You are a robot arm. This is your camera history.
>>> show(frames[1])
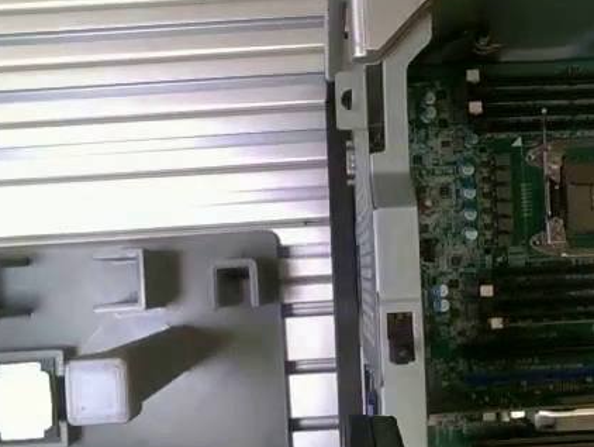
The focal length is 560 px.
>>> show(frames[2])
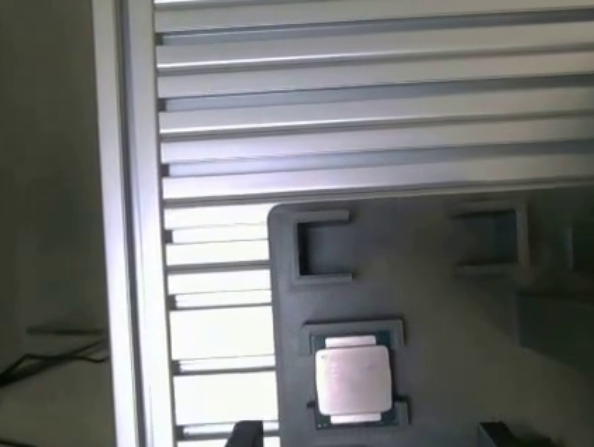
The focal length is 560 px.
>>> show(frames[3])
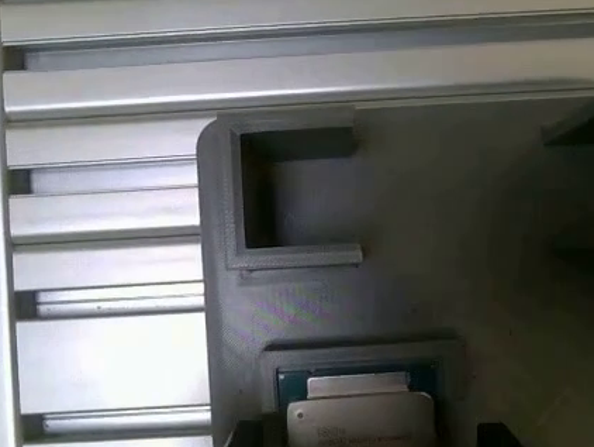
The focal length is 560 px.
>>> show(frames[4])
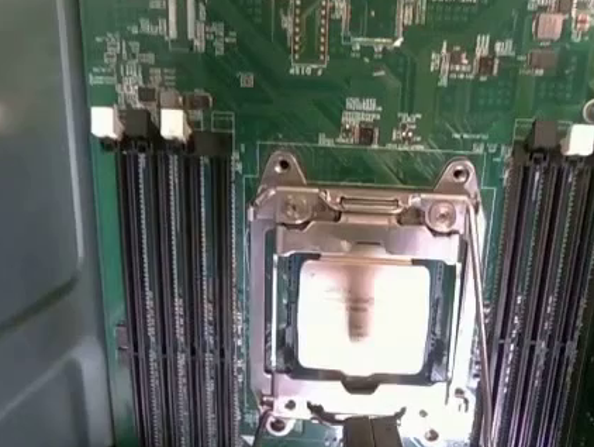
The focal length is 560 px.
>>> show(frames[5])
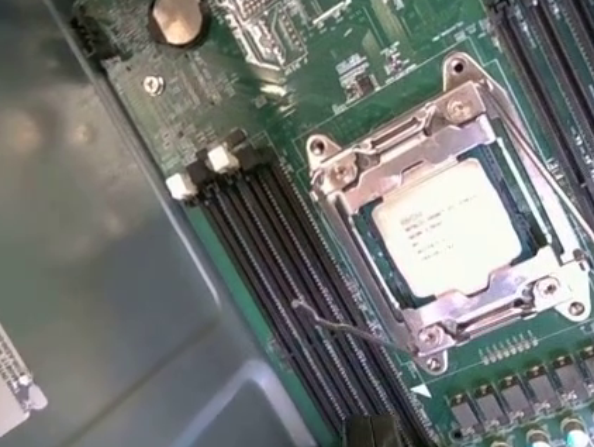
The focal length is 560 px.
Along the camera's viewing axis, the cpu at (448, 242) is 19.2 centimetres out.
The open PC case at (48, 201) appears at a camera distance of 17.4 centimetres.
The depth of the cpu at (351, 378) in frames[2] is 30.2 centimetres.
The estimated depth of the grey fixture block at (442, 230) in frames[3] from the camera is 16.6 centimetres.
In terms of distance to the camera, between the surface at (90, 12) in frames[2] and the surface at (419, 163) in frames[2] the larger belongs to the surface at (90, 12) in frames[2].
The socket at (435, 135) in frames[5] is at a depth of 18.7 centimetres.
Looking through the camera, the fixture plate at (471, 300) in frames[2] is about 31.6 centimetres away.
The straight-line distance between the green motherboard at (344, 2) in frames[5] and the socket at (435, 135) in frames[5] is 5.6 centimetres.
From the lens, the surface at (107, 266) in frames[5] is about 18.3 centimetres away.
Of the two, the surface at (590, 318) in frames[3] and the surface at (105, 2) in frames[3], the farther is the surface at (105, 2) in frames[3].
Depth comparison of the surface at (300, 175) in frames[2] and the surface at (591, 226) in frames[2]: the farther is the surface at (300, 175) in frames[2].
